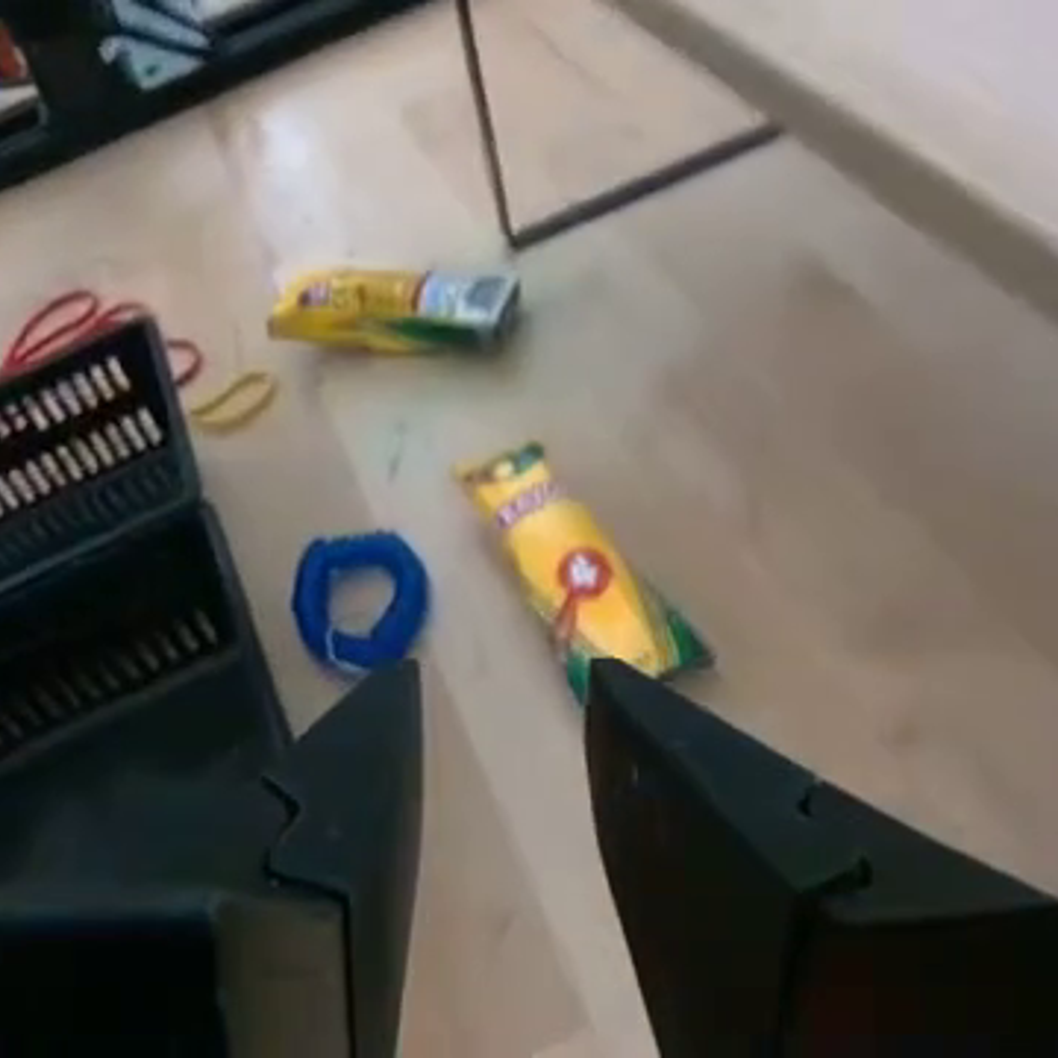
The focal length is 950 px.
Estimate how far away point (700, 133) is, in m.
0.419
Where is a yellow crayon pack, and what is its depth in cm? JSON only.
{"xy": [407, 312], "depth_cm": 36.1}
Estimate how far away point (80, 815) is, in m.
0.285
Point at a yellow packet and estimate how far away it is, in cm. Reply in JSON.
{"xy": [609, 615], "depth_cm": 25.5}
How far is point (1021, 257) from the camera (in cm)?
12.9
